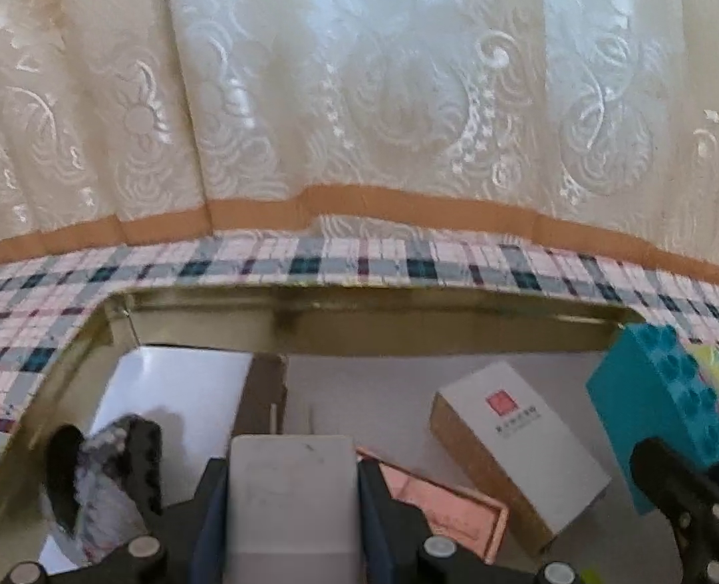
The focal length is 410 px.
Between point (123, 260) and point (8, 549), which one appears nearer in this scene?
point (8, 549)

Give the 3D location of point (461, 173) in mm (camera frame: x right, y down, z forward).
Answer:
(86, -99, 320)

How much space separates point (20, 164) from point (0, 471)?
12.54 inches

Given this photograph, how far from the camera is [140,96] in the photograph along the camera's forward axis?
25.4 cm

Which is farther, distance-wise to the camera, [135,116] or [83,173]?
[83,173]

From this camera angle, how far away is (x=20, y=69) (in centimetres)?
21.6

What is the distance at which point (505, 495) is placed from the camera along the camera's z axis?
0.130m

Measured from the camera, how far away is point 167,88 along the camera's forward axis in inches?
9.99

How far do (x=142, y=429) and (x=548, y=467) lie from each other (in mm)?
157

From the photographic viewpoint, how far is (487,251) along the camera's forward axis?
13.07 inches

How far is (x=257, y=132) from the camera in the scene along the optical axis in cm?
28.0

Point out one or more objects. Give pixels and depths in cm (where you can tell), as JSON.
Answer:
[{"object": "teal brick", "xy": [657, 406]}, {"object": "gold metal tin", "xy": [358, 302], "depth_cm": 19.3}, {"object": "copper-pink flat case", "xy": [444, 512], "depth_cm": 12.3}, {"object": "white plug adapter", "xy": [291, 512], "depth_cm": 9.2}, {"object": "red seal", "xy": [501, 402], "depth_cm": 15.7}]

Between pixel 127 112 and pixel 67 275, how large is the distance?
152 millimetres

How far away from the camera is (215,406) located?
0.563ft

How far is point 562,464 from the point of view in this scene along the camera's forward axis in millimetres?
132

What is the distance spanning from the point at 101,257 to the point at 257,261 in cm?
15.2

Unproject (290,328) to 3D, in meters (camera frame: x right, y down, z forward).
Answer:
(-0.034, 0.018, 0.198)

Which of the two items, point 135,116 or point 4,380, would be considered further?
point 135,116
